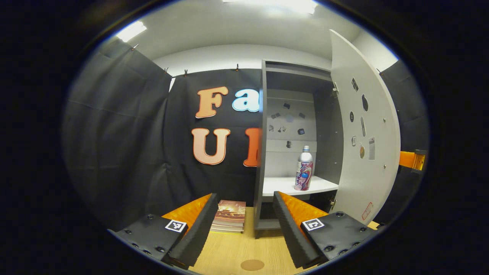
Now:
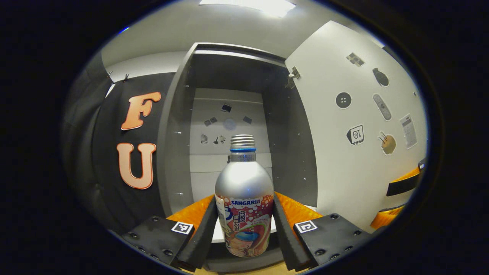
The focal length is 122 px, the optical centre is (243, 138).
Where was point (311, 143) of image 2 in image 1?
[341, 139]
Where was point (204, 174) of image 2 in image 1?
[270, 153]
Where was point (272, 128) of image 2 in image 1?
[319, 123]
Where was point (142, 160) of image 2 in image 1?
[217, 142]
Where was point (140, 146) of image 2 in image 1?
[215, 131]
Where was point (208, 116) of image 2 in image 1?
[274, 111]
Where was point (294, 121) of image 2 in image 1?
[334, 122]
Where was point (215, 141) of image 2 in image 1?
[279, 130]
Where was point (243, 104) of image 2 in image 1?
[299, 103]
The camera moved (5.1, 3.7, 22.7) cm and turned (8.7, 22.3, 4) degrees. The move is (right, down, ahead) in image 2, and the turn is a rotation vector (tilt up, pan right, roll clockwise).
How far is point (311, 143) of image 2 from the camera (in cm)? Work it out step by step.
Same point in image 1: (341, 139)
Lens distortion: too large to triangulate
Estimated depth ≈ 30.3 cm
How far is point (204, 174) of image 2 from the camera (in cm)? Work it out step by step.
Same point in image 1: (270, 153)
Lens distortion: too large to triangulate
Estimated depth ≈ 42.0 cm
